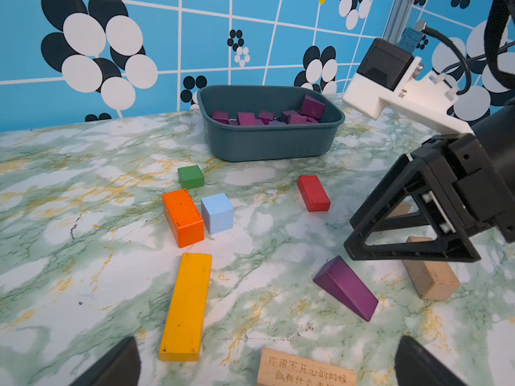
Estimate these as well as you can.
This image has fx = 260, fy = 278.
what sideways move puts the gripper in line with the red block (mm)? Leave out the unit. Use signs: + is left. -73
what sideways move puts the gripper in line with the storage bin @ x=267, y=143 (mm)? Leave out the unit. Positive means left. -9
